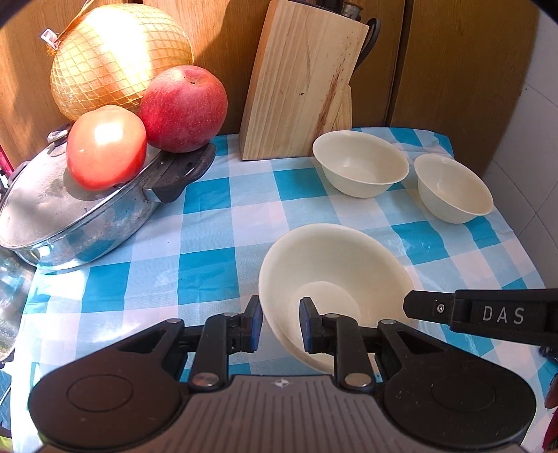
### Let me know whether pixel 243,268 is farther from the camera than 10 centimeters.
yes

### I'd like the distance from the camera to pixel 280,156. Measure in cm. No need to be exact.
around 34 centimeters

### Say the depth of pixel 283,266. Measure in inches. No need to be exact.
around 7 inches

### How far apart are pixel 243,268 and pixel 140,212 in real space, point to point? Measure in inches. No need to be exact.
around 4 inches

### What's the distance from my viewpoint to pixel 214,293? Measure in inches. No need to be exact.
around 8 inches

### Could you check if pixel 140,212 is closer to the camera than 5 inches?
no

